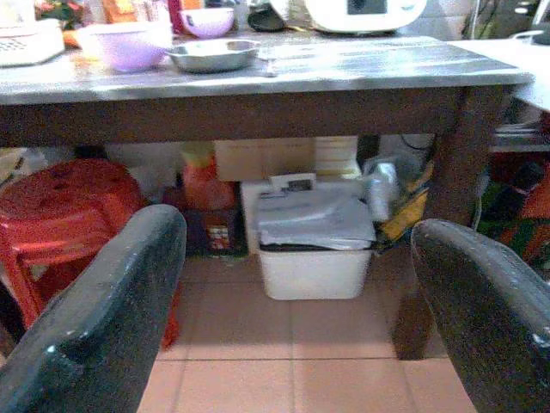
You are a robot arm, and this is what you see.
How far is the spot at pixel (481, 372) from me, looking through this camera (cm)?

7.1

does the spot at pixel (437, 153) exceed 100 cm in distance from the camera

no

Can you measure the spot at pixel (182, 335) to the spot at pixel (320, 103) (cm)?

79.3

Which one is less deep in the scene, the spot at pixel (242, 345) or the spot at pixel (464, 74)?

spot at pixel (464, 74)

Is it the spot at pixel (182, 335) or the spot at pixel (320, 103) that's farther from the camera?

spot at pixel (182, 335)

The spot at pixel (423, 107): less than 100 cm from camera?

yes

